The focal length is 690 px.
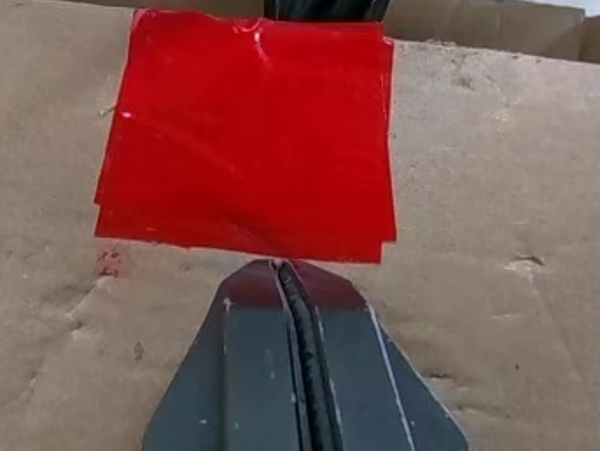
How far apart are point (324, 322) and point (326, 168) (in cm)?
4.6

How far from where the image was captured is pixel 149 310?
104 millimetres

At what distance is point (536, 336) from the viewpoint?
10.6 cm

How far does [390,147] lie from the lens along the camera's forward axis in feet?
0.396

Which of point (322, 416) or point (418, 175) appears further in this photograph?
point (418, 175)

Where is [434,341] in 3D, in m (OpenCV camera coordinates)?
(0.020, 0.017, 0.105)

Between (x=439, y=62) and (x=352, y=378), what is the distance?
7.9cm

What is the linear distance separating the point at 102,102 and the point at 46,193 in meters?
0.020

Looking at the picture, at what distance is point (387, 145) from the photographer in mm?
121

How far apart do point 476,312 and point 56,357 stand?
2.48 inches

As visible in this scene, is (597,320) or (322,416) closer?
(322,416)

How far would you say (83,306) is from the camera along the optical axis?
102 mm

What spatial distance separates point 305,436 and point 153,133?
0.069 metres

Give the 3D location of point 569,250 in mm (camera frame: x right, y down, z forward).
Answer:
(43, 4, 114)

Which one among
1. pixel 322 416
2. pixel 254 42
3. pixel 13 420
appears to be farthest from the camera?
pixel 254 42

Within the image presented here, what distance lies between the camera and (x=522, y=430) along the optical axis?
0.323 feet

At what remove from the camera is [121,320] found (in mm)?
102

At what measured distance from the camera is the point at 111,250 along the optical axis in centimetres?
10.8

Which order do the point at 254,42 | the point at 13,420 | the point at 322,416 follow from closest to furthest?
the point at 322,416 → the point at 13,420 → the point at 254,42

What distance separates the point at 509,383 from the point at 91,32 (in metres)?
0.094

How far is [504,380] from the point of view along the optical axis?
0.335 feet

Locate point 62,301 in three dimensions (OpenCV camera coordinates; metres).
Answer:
(-0.036, 0.012, 0.102)
